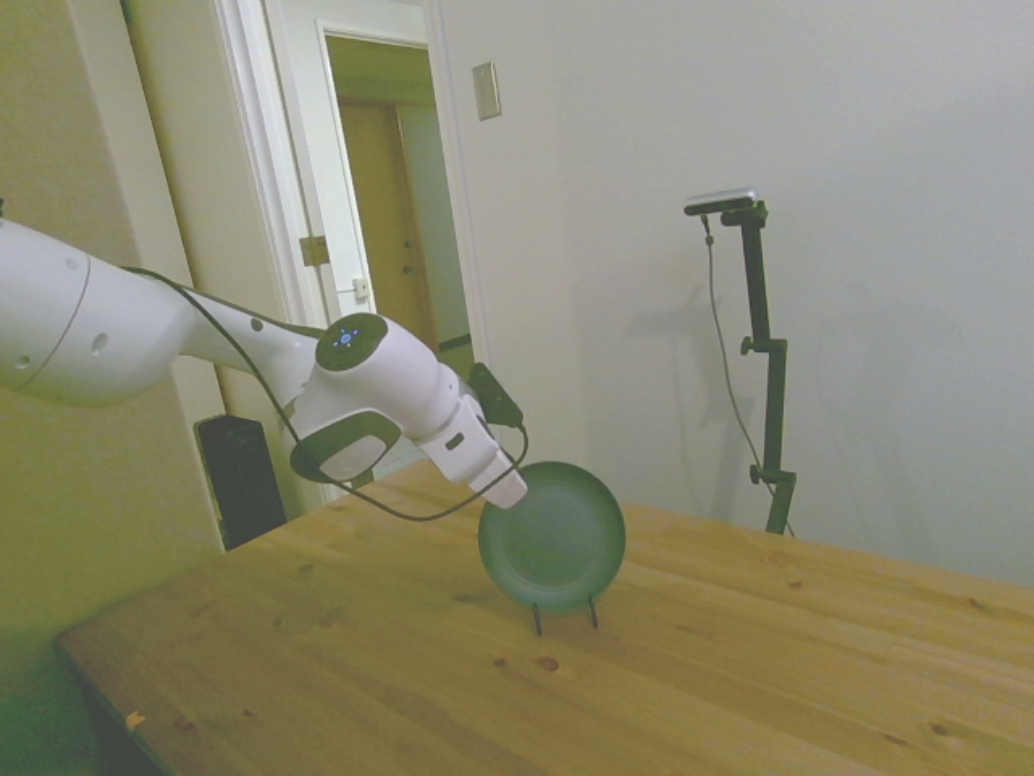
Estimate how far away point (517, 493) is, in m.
0.694
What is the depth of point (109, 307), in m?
0.438
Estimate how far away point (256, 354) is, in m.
0.636
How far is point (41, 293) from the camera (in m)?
0.404
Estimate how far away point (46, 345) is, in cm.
41.1
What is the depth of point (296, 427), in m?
0.600
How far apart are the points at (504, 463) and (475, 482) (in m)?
0.037
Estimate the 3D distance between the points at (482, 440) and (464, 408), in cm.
4.1
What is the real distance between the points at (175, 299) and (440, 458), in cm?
28.5
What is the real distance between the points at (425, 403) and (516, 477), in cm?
13.4
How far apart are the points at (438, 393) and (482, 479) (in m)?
0.104
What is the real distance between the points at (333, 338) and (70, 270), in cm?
21.0
